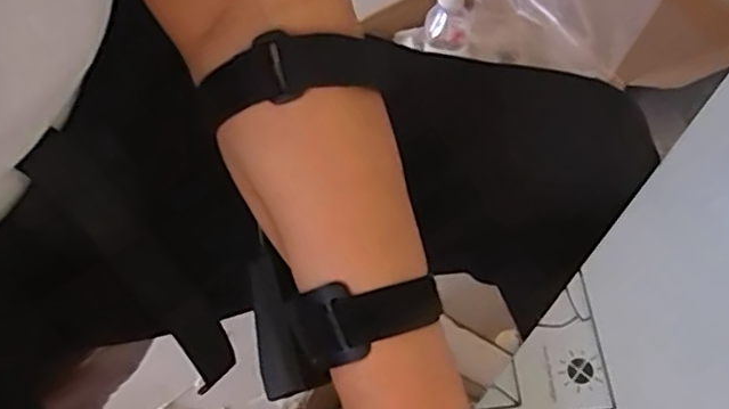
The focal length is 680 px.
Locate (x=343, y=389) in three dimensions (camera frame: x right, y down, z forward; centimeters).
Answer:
(-0.8, 8.2, 30.1)

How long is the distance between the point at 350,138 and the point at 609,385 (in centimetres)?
19.1

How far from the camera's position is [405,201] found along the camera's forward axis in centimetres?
31.5

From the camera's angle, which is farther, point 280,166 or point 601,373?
point 601,373

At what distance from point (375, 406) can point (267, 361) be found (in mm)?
72

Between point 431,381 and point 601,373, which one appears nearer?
point 431,381

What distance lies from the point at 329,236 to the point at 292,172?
0.03 m

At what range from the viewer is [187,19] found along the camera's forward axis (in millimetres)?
297

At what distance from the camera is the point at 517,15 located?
3.412 feet

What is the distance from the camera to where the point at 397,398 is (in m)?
0.29

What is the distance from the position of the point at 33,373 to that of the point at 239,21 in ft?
0.74

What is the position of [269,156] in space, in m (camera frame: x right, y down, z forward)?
(-0.038, -0.019, 0.295)

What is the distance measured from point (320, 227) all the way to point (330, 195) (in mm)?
14

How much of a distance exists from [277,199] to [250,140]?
0.03m

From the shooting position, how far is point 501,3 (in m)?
1.05

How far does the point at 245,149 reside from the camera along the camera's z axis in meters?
0.30

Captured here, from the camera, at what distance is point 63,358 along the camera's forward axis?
39.0 cm

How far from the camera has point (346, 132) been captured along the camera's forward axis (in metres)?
0.29

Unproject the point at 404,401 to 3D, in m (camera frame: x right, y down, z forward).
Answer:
(0.018, 0.086, 0.290)

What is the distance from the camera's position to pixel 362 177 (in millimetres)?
299
